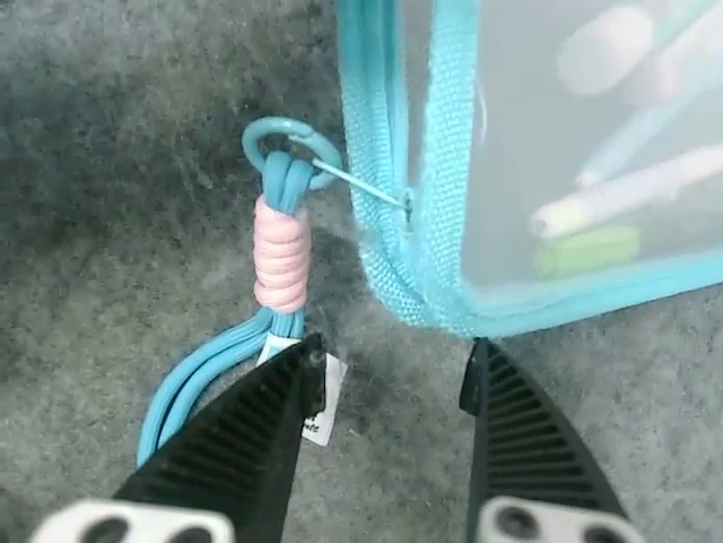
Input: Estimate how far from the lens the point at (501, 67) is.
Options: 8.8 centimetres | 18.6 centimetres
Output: 18.6 centimetres
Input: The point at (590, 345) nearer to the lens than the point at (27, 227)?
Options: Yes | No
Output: No
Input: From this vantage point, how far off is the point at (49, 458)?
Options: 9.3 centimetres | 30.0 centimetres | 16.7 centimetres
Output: 16.7 centimetres
